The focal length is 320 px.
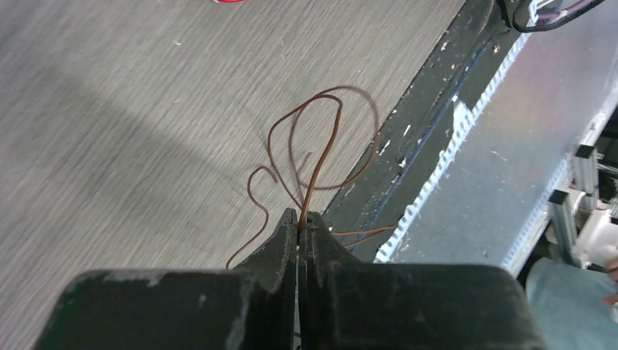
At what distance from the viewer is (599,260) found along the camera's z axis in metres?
0.76

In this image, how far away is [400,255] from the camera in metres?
0.38

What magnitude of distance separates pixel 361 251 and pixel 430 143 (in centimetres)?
14.0

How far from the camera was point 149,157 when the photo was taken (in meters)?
0.19

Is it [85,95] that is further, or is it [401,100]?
[401,100]

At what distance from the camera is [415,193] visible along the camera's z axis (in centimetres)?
35.7

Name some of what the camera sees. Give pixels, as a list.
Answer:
- brown cable (321, 157)

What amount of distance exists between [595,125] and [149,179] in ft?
2.85

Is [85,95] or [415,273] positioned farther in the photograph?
[85,95]

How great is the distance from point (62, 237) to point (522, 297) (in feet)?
0.71

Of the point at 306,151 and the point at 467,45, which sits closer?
the point at 306,151

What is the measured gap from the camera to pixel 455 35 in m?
0.32

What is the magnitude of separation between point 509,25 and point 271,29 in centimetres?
30.9

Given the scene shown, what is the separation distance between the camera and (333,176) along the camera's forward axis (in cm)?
28.2

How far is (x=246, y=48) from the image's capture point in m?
0.20

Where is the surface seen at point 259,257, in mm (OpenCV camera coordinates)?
(-14, 22, 87)

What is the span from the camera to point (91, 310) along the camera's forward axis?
3.1cm

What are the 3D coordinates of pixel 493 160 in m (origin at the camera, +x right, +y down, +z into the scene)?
(0.262, -0.021, 0.446)
